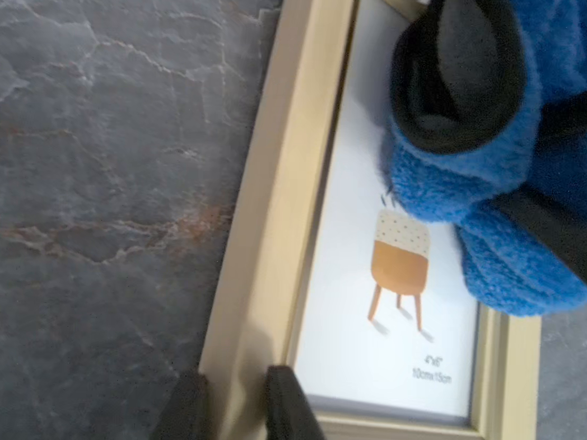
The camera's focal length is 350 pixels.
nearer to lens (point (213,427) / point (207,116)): point (213,427)
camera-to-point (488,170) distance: 4.4 in
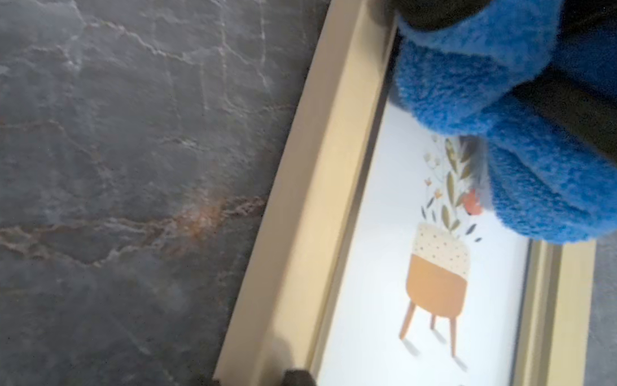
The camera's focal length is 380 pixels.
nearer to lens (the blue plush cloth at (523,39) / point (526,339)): the blue plush cloth at (523,39)
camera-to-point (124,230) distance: 3.7 in
